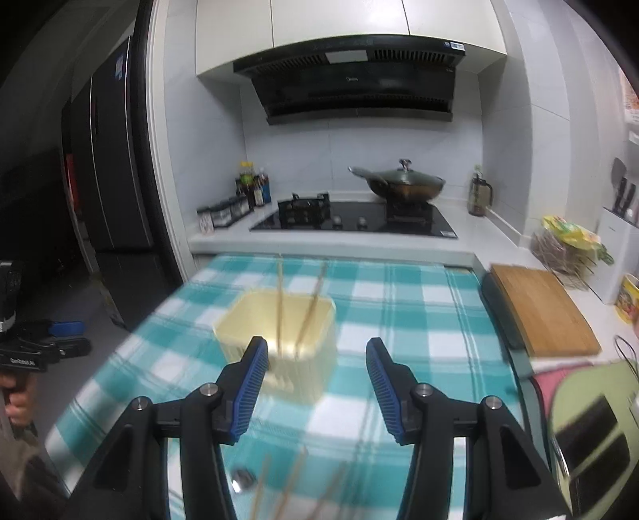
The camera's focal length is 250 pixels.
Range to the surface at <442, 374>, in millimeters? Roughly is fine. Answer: 357
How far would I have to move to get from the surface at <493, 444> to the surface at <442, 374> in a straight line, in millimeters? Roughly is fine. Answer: 371
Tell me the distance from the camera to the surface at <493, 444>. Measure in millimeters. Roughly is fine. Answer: 45
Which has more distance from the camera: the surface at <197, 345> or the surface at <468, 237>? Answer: surface at <468, 237>
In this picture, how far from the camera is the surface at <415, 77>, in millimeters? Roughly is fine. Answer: 689
